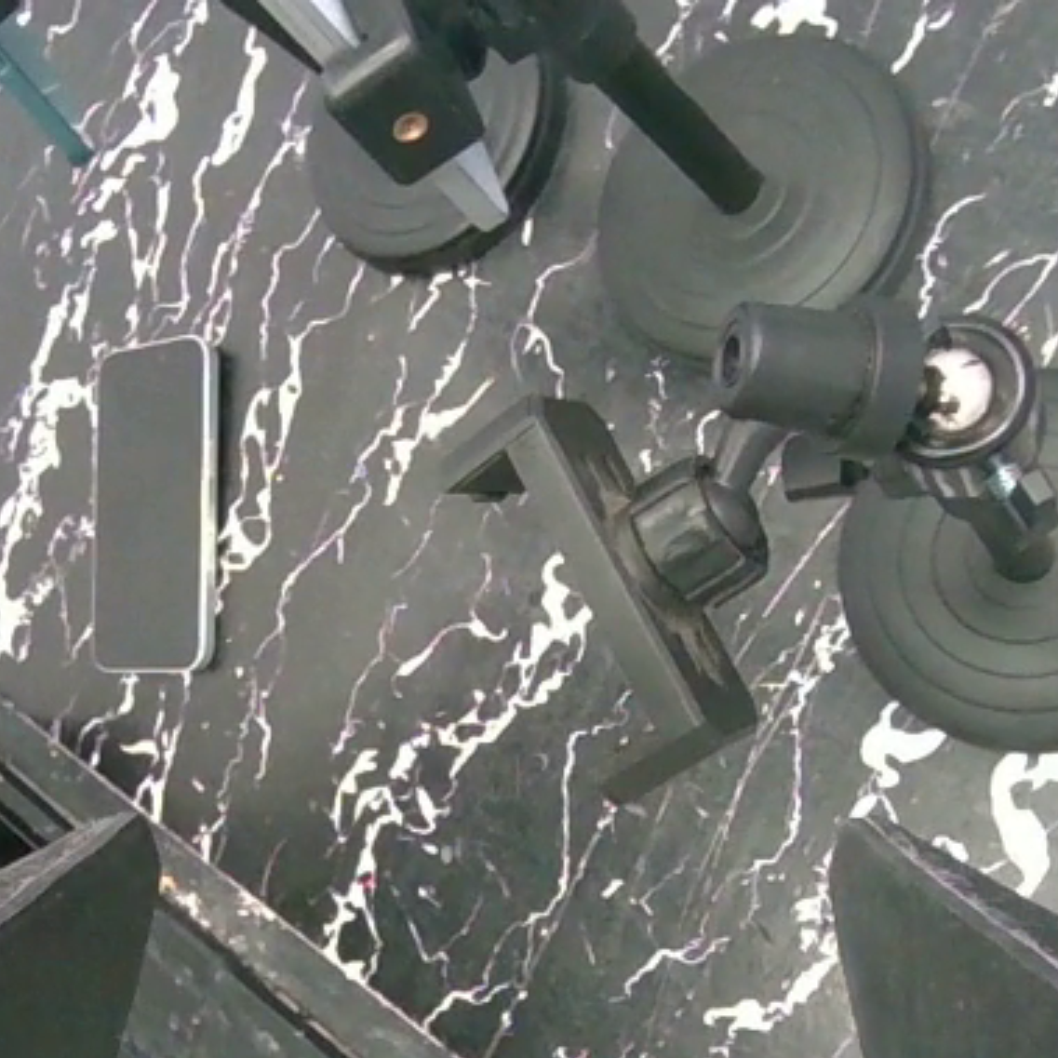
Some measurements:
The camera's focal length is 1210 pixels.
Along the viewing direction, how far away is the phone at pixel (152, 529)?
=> That's 542 millimeters.
